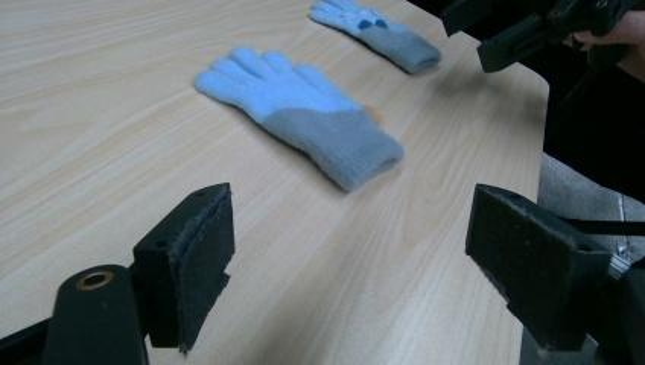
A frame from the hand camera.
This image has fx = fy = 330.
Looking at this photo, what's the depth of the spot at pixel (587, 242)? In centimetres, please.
The camera is 7 cm from the spot at pixel (587, 242).
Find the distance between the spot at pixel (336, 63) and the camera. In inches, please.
The spot at pixel (336, 63) sits about 11 in away.
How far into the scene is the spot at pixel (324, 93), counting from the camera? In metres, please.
The depth is 0.22 m.
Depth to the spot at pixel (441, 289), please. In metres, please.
Approximately 0.16 m.
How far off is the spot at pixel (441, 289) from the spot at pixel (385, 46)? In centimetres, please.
Roughly 22 cm in a straight line.
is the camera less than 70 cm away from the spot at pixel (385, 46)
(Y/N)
Y
